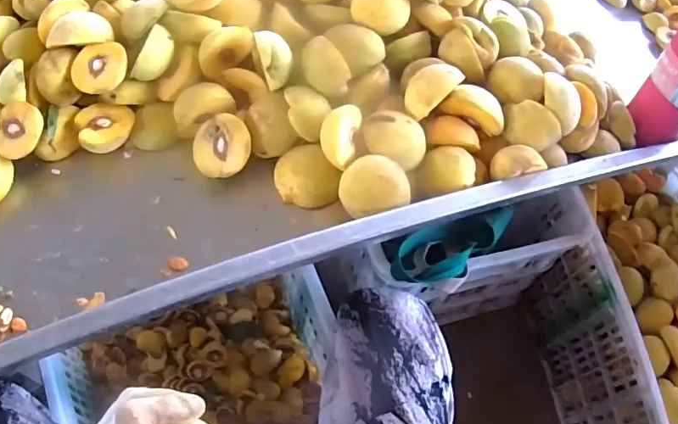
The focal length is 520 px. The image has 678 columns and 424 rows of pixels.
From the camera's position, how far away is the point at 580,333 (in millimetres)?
765

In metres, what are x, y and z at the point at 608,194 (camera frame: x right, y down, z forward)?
(0.462, -0.050, 0.817)

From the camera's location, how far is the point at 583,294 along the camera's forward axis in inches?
29.82

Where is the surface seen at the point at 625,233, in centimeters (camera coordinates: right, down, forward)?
(47.2, 1.4, 77.0)

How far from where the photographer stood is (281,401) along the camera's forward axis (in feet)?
2.103

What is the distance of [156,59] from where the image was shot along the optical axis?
507 millimetres

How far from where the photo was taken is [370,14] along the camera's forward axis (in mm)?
533

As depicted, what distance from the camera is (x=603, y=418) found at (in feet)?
2.322

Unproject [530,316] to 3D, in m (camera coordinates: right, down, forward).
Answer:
(0.343, 0.175, 0.875)

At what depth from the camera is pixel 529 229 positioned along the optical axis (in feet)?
2.653

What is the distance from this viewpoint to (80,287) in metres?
0.436

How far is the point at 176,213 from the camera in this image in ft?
1.617
